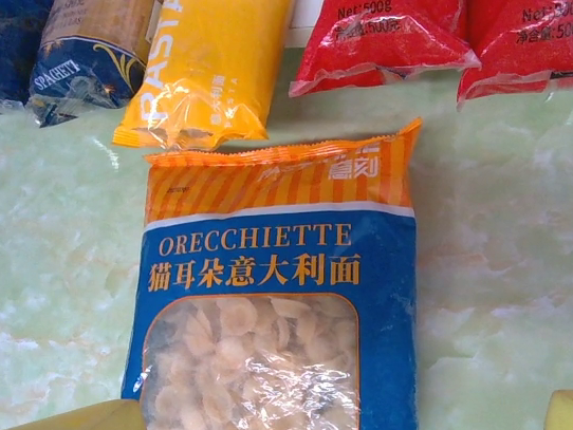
Operator: If the red pack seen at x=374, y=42 gets towed away from the middle of the image, which side goes last, right or left?
Robot: Left.
Operator: Compared with the spot now at the image centre, does the red pack slip out of the picture earlier or later when the camera turns right?
Robot: Later.
